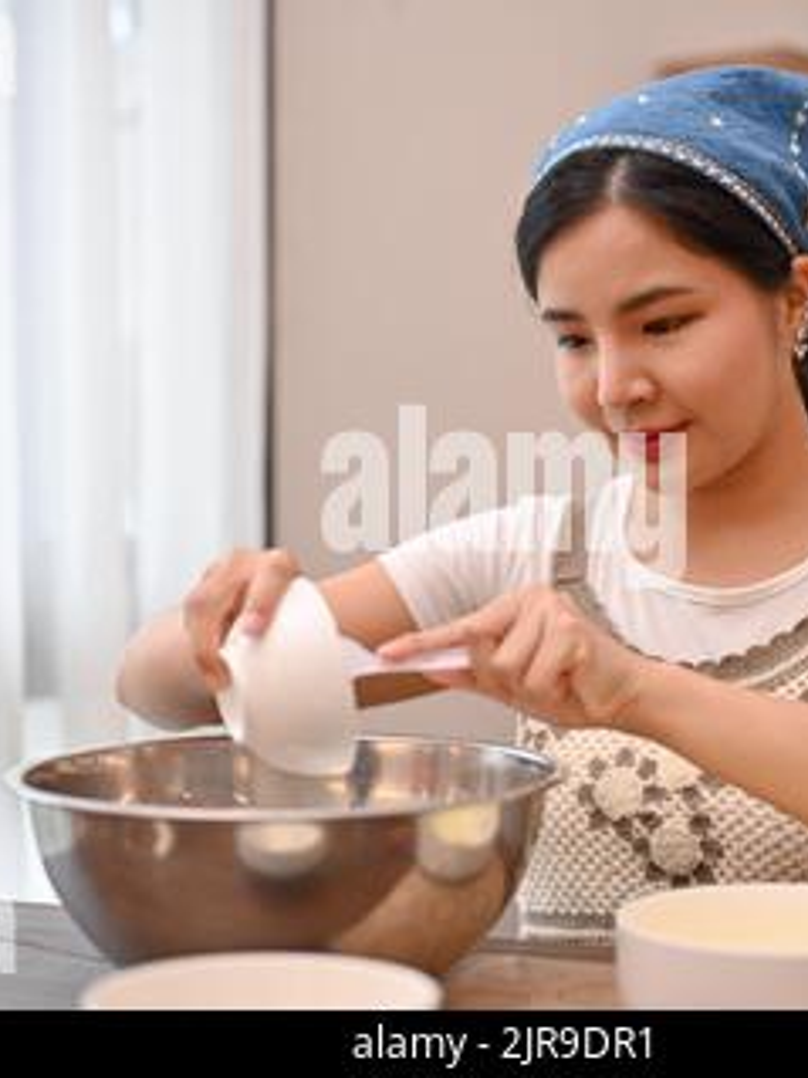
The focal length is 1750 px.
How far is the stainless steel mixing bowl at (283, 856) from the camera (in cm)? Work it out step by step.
Endpoints: (12, 788), (543, 805)
Actual span ≈ 25.5 cm
Apparent span = √((543 - 12)² + (805 - 788)²) = 531 px
Depth = focal length × actual span / apparent span = 1750 × 25.5 / 531 = 84.0 cm
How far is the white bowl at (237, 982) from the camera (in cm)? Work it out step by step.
Endpoints: (91, 984), (440, 984)
Actual span ≈ 14.8 cm
Apparent span = 440 - 91 = 349 px
Depth = focal length × actual span / apparent span = 1750 × 14.8 / 349 = 74.2 cm
